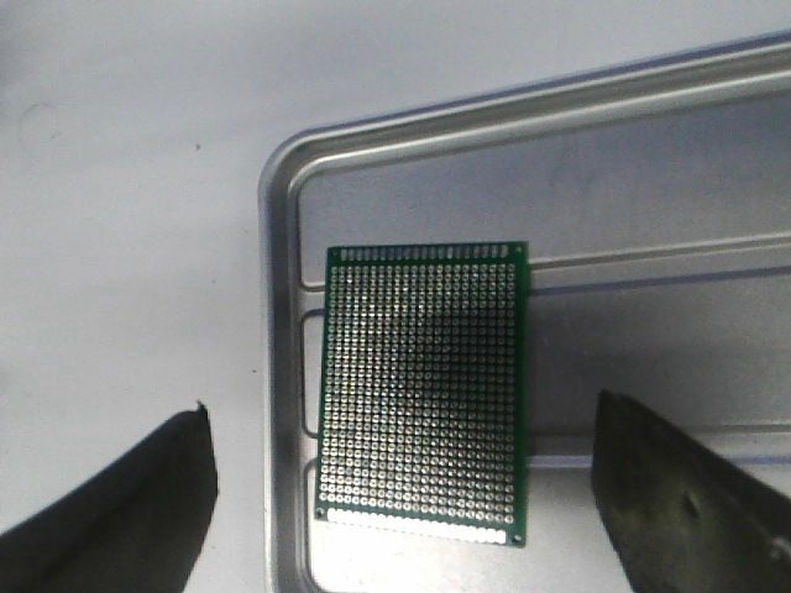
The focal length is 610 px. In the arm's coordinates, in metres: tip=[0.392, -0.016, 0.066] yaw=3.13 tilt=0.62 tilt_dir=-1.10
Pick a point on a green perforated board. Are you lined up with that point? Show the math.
Green perforated board: at (424, 392)
Spot straight below the gripper: (469, 431)
Gap right in the image ≈ -0.013 m
Gap up in the image ≈ 0.011 m
Image right, in the arm's axes = (cos(yaw), sin(yaw)) = (cos(3.13), sin(3.13)) = (-1.000, 0.012)
Image up, in the arm's axes = (-sin(yaw), cos(yaw)) = (-0.012, -1.000)
Move = gap right * image right + gap up * image up = -0.013 * (-1.000, 0.012) + 0.011 * (-0.012, -1.000) = (0.013, -0.011) m
New position = tip + move = (0.392, -0.016) + (0.013, -0.011) = (0.405, -0.027) m
Length of the move = sqrt(0.013^2 + (-0.011)^2) = 0.017 m
Lined up (within 0.02 m)? 0.017 < 0.02, so yes
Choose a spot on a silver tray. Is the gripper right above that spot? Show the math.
Silver tray: at (278, 371)
Spot straight below the gripper: (469, 431)
Gap right in the image ≈ -0.058 m
Gap up in the image ≈ 0.018 m
Image right, in the arm's axes = (cos(yaw), sin(yaw)) = (cos(3.13), sin(3.13)) = (-1.000, 0.012)
Image up, in the arm's axes = (-sin(yaw), cos(yaw)) = (-0.012, -1.000)
Move = gap right * image right + gap up * image up = -0.058 * (-1.000, 0.012) + 0.018 * (-0.012, -1.000) = (0.058, -0.019) m
New position = tip + move = (0.392, -0.016) + (0.058, -0.019) = (0.450, -0.035) m
Length of the move = sqrt(0.058^2 + (-0.019)^2) = 0.061 m
Lined up (within 0.02 m)? 0.061 >= 0.02, so no
